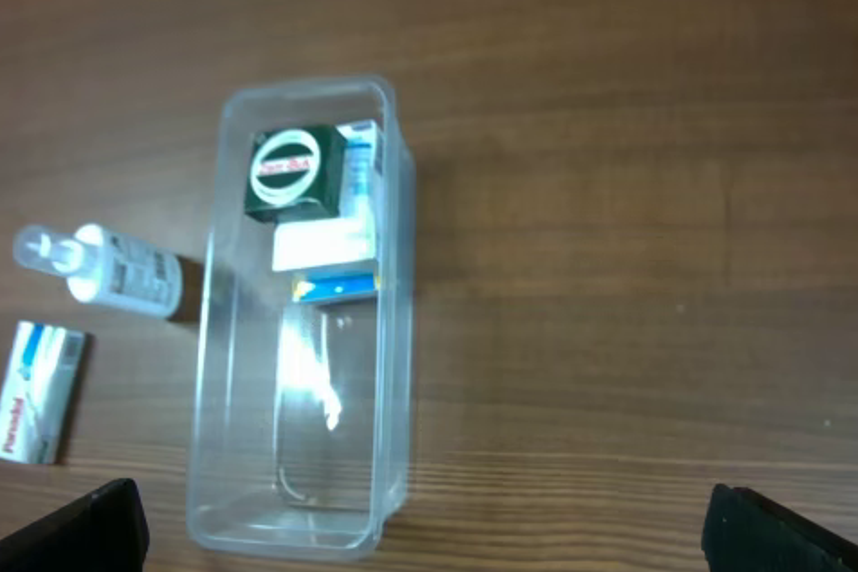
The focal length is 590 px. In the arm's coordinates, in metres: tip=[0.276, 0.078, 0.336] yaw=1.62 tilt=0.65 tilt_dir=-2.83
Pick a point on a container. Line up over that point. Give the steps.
Container: at (298, 459)
Where the gripper would land: (533, 437)
Gap right in the picture ~ -0.186 m
Gap up in the picture ~ -0.020 m
Picture right, in the arm's axes = (cos(yaw), sin(yaw)) = (cos(1.62), sin(1.62)) = (-0.049, 0.999)
Picture up, in the arm's axes = (-sin(yaw), cos(yaw)) = (-0.999, -0.049)
Move = gap right * picture right + gap up * picture up = -0.186 * (-0.049, 0.999) + (-0.020) * (-0.999, -0.049) = (0.029, -0.185) m
Target = tip + move = (0.276, 0.078) + (0.029, -0.185) = (0.305, -0.107) m
Length of the move = sqrt(0.029**2 + (-0.185)**2) = 0.187 m
Already lined up (within 0.02 m)? 0.187 >= 0.02, so no
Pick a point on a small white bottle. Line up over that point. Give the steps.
Small white bottle: at (123, 273)
Where the gripper would land: (533, 437)
Gap right in the picture ~ -0.306 m
Gap up in the picture ~ 0.120 m
Picture right, in the arm's axes = (cos(yaw), sin(yaw)) = (cos(1.62), sin(1.62)) = (-0.049, 0.999)
Picture up, in the arm's axes = (-sin(yaw), cos(yaw)) = (-0.999, -0.049)
Move = gap right * picture right + gap up * picture up = -0.306 * (-0.049, 0.999) + 0.120 * (-0.999, -0.049) = (-0.105, -0.312) m
Target = tip + move = (0.276, 0.078) + (-0.105, -0.312) = (0.171, -0.234) m
Length of the move = sqrt((-0.105)**2 + (-0.312)**2) = 0.329 m
Already lined up (within 0.02 m)? 0.329 >= 0.02, so no
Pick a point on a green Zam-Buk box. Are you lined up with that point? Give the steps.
Green Zam-Buk box: at (298, 154)
Where the gripper would land: (533, 437)
Gap right in the picture ~ -0.152 m
Gap up in the picture ~ 0.191 m
Picture right, in the arm's axes = (cos(yaw), sin(yaw)) = (cos(1.62), sin(1.62)) = (-0.049, 0.999)
Picture up, in the arm's axes = (-sin(yaw), cos(yaw)) = (-0.999, -0.049)
Move = gap right * picture right + gap up * picture up = -0.152 * (-0.049, 0.999) + 0.191 * (-0.999, -0.049) = (-0.183, -0.161) m
Target = tip + move = (0.276, 0.078) + (-0.183, -0.161) = (0.093, -0.083) m
Length of the move = sqrt((-0.183)**2 + (-0.161)**2) = 0.244 m
Lined up (within 0.02 m)? 0.244 >= 0.02, so no
